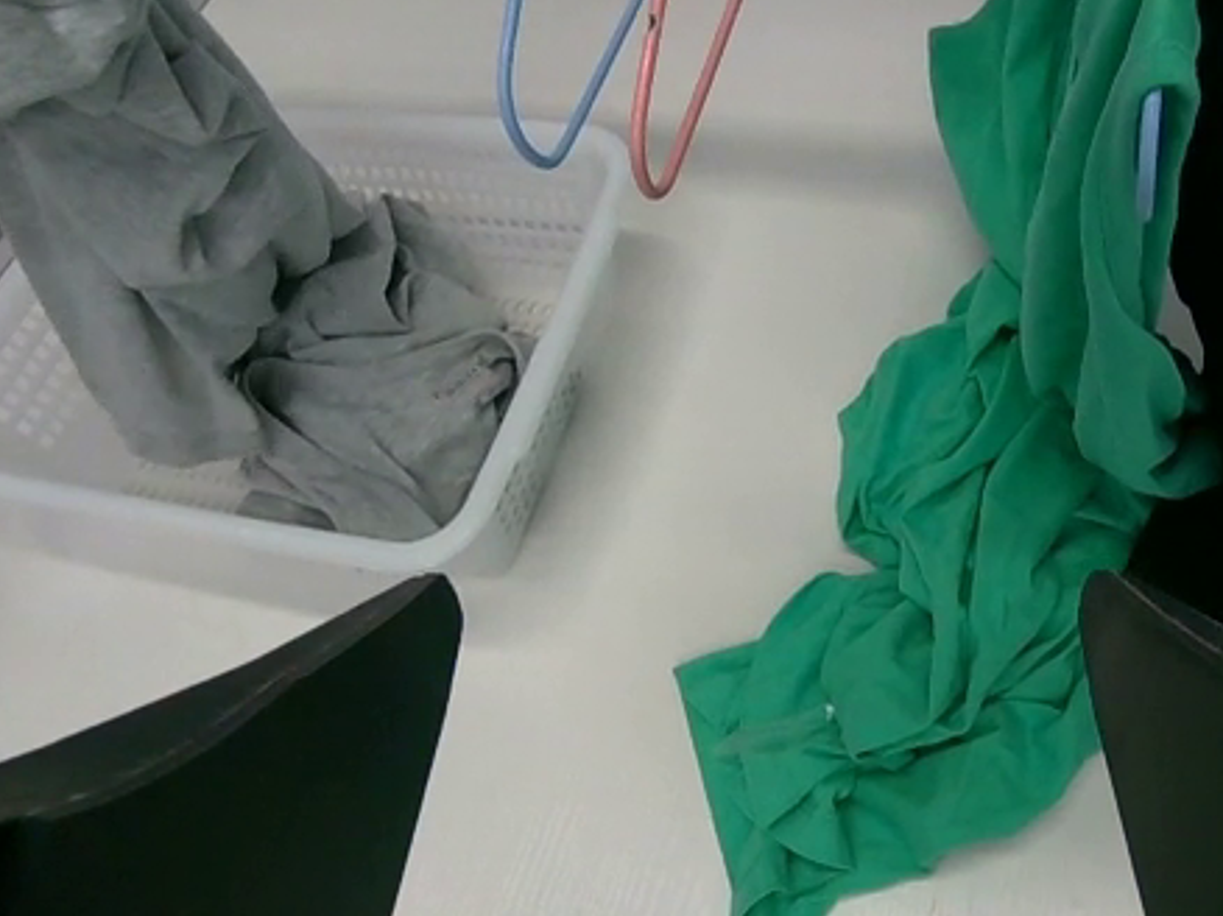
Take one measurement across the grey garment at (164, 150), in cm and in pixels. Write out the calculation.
Actual size ≈ 12.2 cm
Endpoints: (28, 272), (250, 75)
Size in the image = sqrt((250 - 28)^2 + (272 - 75)^2) = 297 px
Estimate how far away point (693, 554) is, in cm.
56.2
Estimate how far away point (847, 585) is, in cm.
52.2
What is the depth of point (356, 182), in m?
0.653
